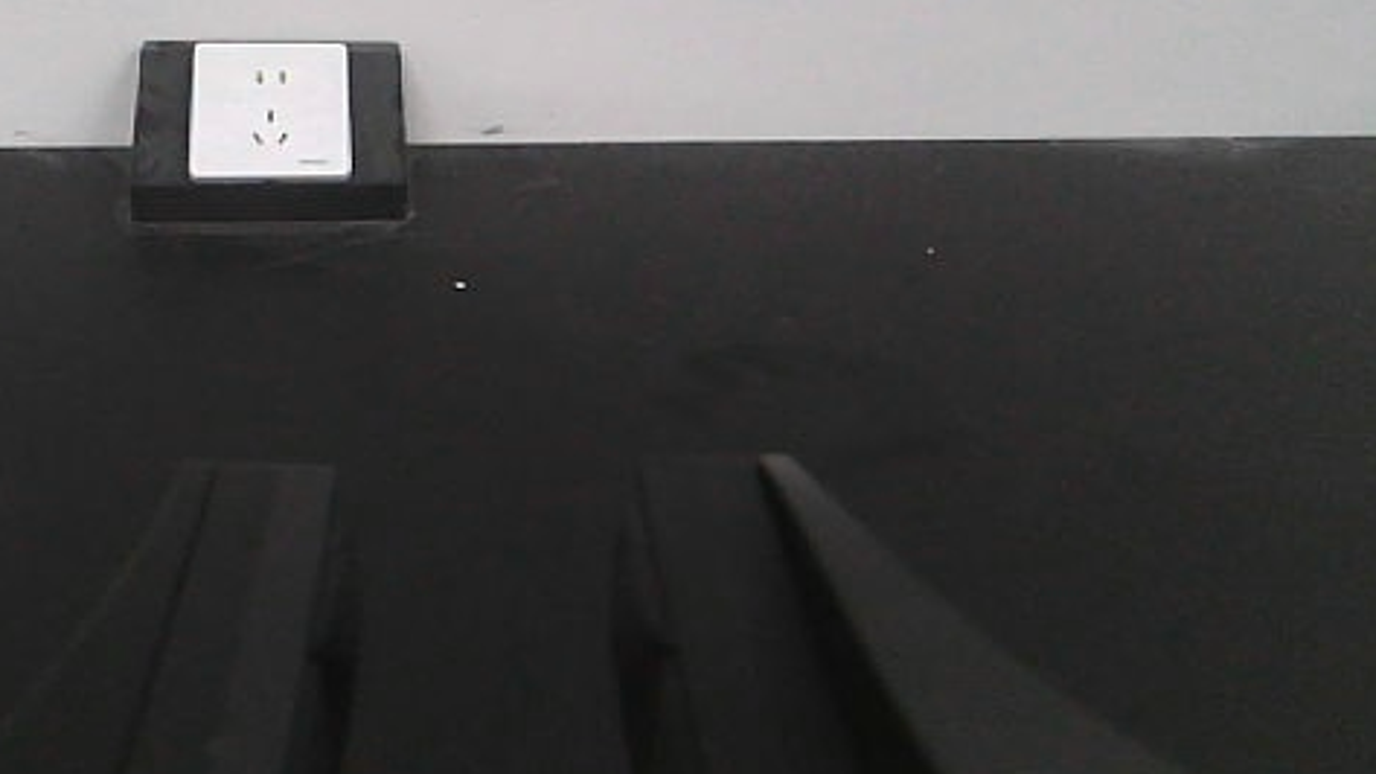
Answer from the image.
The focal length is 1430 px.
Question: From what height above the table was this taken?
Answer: The camera is at 41.6 centimetres.

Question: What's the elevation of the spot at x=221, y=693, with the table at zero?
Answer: It's 34.5 centimetres up.

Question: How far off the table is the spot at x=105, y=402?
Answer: It's 0.0 centimetres up.

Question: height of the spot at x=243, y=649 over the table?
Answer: It's 34.4 centimetres up.

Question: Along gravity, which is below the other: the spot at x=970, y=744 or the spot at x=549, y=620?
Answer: It's the spot at x=549, y=620.

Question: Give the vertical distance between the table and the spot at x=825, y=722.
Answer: It's 34.6 centimetres up.

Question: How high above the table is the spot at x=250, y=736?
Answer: Its height is 34.6 centimetres.

